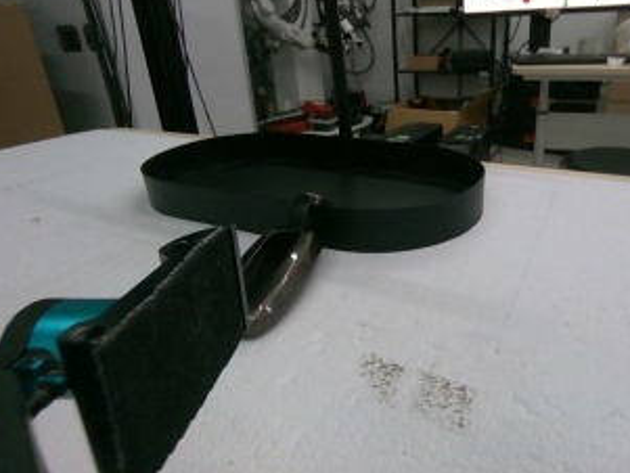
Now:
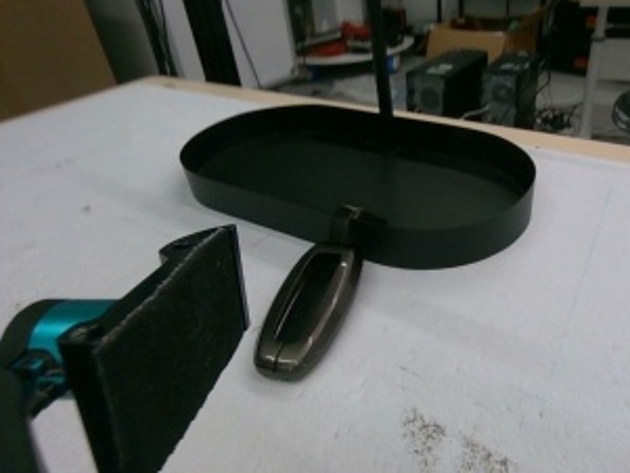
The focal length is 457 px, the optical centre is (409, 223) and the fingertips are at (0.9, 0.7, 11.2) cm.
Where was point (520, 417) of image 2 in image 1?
[477, 354]
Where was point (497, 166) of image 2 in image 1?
[449, 178]
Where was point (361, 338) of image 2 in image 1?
[320, 303]
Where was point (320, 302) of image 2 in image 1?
[276, 270]
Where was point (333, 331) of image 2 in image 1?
[291, 297]
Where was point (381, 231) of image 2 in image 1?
[341, 219]
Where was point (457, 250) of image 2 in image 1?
[412, 234]
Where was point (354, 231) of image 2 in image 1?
[314, 217]
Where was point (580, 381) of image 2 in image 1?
[533, 326]
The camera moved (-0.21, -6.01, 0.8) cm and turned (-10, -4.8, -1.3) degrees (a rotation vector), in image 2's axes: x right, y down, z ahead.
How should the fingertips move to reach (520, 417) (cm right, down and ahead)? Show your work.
In image 1: (477, 354)
Lens distortion: small
Without the rotation = (477, 354) rotated by (10, 4.8, 1.3) degrees = (512, 274)
Disparity in y = 274 - 417 = -143 px
Pixels from centre = 274 - 223 = 51 px
Depth = (focal length * move down - pixels from centre * move ahead) / disparity = (457 * (-6.01) - 51 * 0.8) / (-143) = (-2746.57 - 40.8) / (-143) = -2787.37 / (-143) = 19.5 cm
Right of the camera = (x - centre x) * depth / focal length = (520 - 409) * 19.5 / 457 = 4.7 cm
Down from the camera = (y - centre y) * depth / focal length = (417 - 223) * 19.5 / 457 = 8.3 cm
Offset = (right, down, depth) - fingertips = (4.7, 8.3, 19.5) - (0.9, 0.7, 11.2) = (3.8, 7.6, 8.3) cm
Would the fingertips close on that exact spot? no
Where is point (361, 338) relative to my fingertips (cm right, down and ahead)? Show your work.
In image 1: (320, 303)
Lens distortion: small
Without the rotation = (320, 303) rotated by (10, 4.8, 1.3) degrees = (359, 220)
Disparity in y = 220 - 338 = -118 px
Pixels from centre = 220 - 223 = -3 px
Depth = (focal length * move down - pixels from centre * move ahead) / disparity = (457 * (-6.01) - (-3) * 0.8) / (-118) = (-2746.57 - (-2.4)) / (-118) = -2744.17 / (-118) = 23.3 cm
Right of the camera = (x - centre x) * depth / focal length = (361 - 409) * 23.3 / 457 = -2.4 cm
Down from the camera = (y - centre y) * depth / focal length = (338 - 223) * 23.3 / 457 = 5.9 cm
Offset = (right, down, depth) - fingertips = (-2.4, 5.9, 23.3) - (0.9, 0.7, 11.2) = (-3.3, 5.2, 12.1) cm
Would the fingertips close on that exact spot? no
